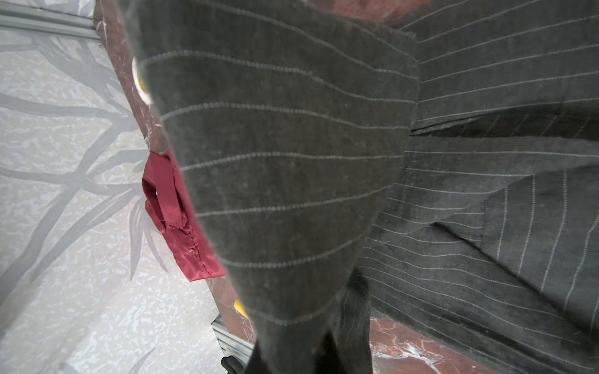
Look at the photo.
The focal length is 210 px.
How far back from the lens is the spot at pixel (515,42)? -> 11.2 centimetres
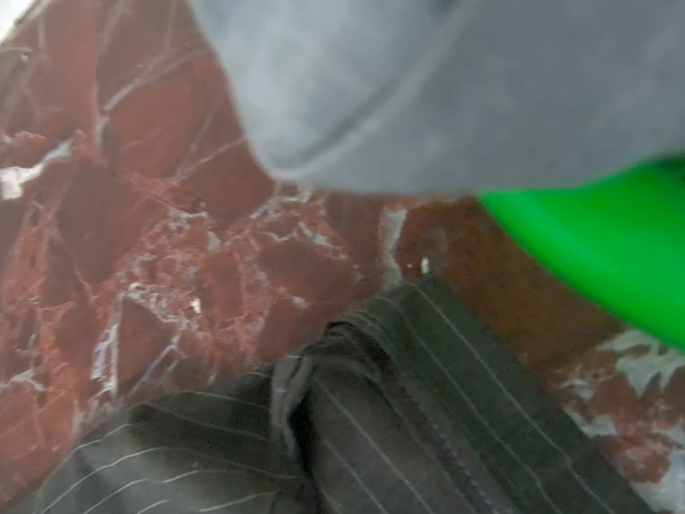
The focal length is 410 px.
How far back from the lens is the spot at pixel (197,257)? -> 19.0 centimetres
